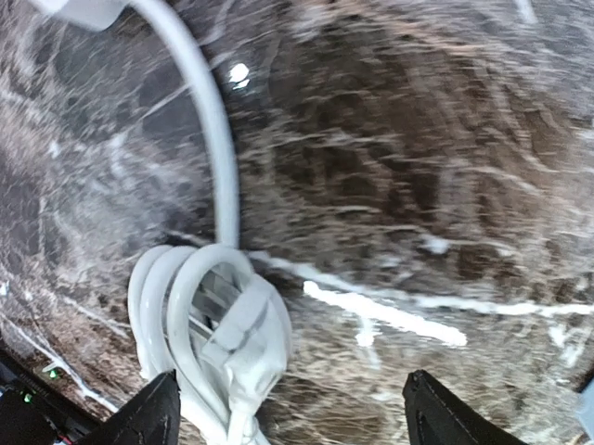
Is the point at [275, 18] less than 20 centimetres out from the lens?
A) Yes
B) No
A

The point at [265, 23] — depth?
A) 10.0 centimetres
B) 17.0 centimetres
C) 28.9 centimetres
A

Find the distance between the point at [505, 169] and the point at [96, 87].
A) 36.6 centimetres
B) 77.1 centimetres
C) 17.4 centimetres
C

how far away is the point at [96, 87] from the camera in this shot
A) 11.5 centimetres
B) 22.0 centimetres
A

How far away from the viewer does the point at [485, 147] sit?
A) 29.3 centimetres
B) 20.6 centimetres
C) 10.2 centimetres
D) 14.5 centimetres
C

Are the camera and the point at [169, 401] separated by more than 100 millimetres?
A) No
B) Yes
A

